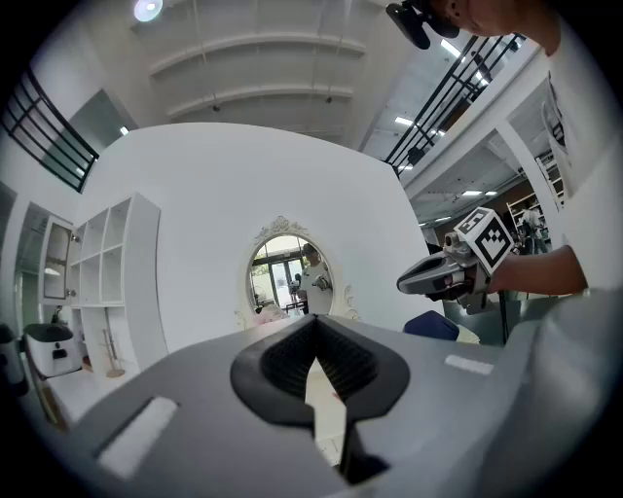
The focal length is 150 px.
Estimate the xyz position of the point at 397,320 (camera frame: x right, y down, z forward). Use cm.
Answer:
(50.6, 45.3, 77.3)

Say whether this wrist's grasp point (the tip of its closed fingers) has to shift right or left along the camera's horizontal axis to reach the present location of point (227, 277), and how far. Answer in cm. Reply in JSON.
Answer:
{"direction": "left", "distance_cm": 46.3}

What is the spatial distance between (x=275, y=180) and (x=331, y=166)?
1.383 ft

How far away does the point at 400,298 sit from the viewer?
32.09 inches

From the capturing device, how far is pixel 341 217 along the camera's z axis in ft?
2.905

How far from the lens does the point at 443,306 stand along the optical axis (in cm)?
85.6

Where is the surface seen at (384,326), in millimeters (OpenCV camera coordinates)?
(402, 464, 746)

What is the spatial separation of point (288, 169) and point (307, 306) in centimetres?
87.9

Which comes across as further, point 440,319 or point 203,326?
point 440,319

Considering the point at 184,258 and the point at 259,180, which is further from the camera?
the point at 259,180

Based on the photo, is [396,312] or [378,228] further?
[378,228]

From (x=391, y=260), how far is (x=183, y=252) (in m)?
1.264

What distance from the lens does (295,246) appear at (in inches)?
32.75

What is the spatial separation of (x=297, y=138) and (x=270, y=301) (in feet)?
4.022

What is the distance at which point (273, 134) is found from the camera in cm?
102.3

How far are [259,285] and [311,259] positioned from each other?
12.70 inches

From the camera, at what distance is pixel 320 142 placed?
1074mm

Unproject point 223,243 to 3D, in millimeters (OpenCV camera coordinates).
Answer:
(-500, -17, 728)

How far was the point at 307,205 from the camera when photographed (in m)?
0.864

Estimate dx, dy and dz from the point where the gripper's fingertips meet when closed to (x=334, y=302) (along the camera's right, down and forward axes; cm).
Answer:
(9.6, 24.5, 63.3)

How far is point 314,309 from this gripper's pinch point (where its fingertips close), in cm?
71.5

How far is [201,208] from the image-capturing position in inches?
29.83

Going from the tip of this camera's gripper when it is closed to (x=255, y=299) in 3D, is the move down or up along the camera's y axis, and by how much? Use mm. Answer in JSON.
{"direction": "down", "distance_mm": 222}

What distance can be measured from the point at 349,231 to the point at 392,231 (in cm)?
32.9

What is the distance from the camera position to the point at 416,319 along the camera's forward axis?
0.792 meters
